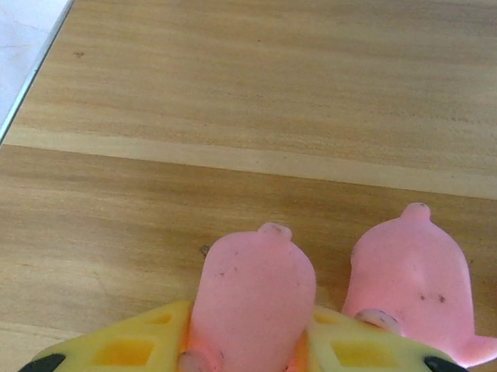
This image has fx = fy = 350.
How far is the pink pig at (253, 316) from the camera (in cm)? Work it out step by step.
Physical size ≈ 2.6 cm
Edges: (195, 302), (304, 329)
Apparent size = √((304 - 195)² + (329 - 302)²) = 112 px
Distance = focal length × physical size / apparent size = 350 × 2.6 / 112 = 8.1 cm
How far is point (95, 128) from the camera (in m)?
0.132
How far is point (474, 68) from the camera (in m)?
0.146
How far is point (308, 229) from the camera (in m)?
0.115
